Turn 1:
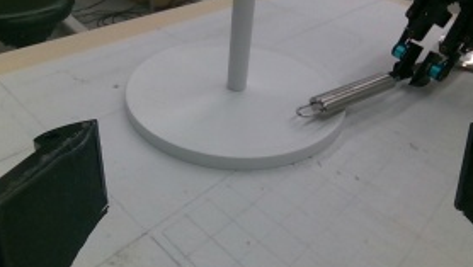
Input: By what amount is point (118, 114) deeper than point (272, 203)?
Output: Point (118, 114) sits deeper in the scene than point (272, 203), by 7.1 cm.
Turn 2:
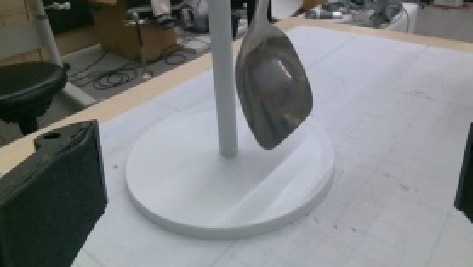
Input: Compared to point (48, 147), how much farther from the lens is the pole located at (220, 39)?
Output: The offset in depth of the pole located at (220, 39) relative to point (48, 147) is 23.7 cm.
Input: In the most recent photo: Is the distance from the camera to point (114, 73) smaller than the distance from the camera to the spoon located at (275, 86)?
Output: no
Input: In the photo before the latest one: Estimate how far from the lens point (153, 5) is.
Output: Point (153, 5) has a depth from the camera of 222.8 cm.
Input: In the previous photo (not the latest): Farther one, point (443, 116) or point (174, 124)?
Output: Comparing how far point (443, 116) and point (174, 124) are from the camera, the farther is point (443, 116).
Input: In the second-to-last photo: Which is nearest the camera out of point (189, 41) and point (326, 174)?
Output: Of point (189, 41) and point (326, 174), the shallower in depth is point (326, 174).
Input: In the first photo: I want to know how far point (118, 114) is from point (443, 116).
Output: The distance of point (118, 114) from point (443, 116) is about 31.0 cm.
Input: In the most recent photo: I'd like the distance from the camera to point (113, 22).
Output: Relative to the camera, point (113, 22) sits at a depth of 234.8 cm.
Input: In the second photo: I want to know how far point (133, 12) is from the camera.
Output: Along the camera's viewing axis, point (133, 12) is 207.2 cm out.
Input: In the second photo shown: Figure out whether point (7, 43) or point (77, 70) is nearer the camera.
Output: Comparing point (77, 70) with point (7, 43), the nearer to the camera is point (7, 43).
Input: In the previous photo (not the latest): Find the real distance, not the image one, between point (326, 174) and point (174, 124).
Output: The real-world distance between point (326, 174) and point (174, 124) is approximately 12.7 cm.
